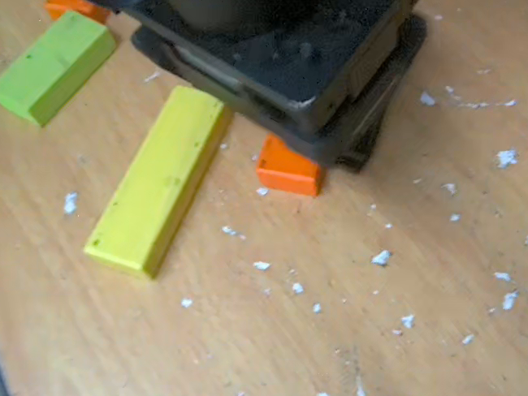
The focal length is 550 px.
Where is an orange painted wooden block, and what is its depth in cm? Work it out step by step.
Position in the image: (285, 171)
Opposite edges: (259, 156), (322, 180)
Size in pixels = sqrt((322 - 259)^2 + (180 - 156)^2) = 67 px
Real size: about 3.2 cm
Distance from the camera = focal length * real size / size in pixels = 550 * 3.2 / 67 = 26.3 cm
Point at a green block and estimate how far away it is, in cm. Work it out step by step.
Position in the image: (41, 79)
Opposite edges: (11, 111), (98, 24)
Size in pixels = sqrt((98 - 11)^2 + (111 - 24)^2) = 123 px
Real size: about 6.3 cm
Distance from the camera = focal length * real size / size in pixels = 550 * 6.3 / 123 = 28.2 cm
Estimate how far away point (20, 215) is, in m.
0.264
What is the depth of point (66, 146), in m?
0.281
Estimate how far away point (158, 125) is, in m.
0.268
